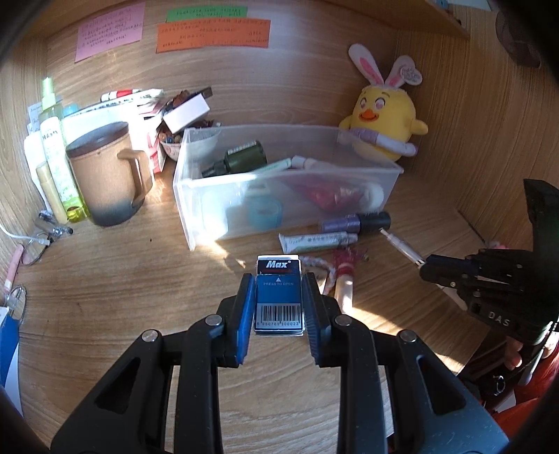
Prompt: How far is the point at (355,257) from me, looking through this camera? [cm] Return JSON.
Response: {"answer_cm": 21.5}

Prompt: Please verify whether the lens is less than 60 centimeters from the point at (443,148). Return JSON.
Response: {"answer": true}

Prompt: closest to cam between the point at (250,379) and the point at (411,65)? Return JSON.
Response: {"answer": "point at (250,379)"}

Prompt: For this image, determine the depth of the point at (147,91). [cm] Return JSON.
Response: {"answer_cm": 21.7}

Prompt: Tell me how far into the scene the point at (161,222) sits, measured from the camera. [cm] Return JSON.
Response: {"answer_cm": 23.1}

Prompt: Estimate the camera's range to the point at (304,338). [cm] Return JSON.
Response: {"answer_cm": 14.8}

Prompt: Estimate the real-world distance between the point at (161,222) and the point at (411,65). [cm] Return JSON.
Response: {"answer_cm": 56.9}

